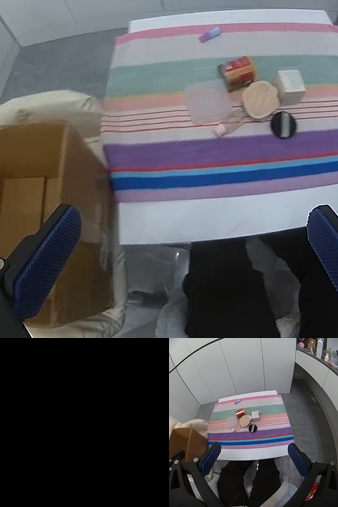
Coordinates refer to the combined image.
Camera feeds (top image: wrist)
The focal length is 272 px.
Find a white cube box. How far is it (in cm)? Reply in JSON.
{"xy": [290, 86], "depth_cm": 48.4}
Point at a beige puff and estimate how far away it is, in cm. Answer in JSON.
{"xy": [260, 100], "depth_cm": 48.6}
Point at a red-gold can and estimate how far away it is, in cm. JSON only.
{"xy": [238, 72], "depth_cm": 50.7}
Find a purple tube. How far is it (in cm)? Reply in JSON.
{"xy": [210, 35], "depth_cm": 60.7}
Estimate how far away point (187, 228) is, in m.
0.435
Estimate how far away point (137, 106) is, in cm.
54.5
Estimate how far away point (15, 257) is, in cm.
6.6
